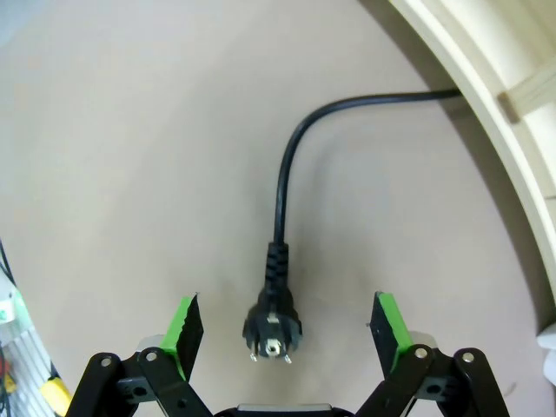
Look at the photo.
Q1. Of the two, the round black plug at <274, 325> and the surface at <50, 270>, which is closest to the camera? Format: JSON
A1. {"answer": "round black plug at <274, 325>"}

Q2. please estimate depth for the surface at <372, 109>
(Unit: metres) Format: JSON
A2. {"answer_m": 0.212}

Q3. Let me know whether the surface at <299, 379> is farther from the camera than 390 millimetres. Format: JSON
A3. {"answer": false}

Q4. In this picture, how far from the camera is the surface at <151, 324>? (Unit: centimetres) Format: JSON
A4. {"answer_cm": 21.7}

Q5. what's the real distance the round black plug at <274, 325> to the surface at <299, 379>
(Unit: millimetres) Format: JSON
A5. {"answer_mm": 67}

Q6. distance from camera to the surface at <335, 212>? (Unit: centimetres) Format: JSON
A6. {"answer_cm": 21.2}

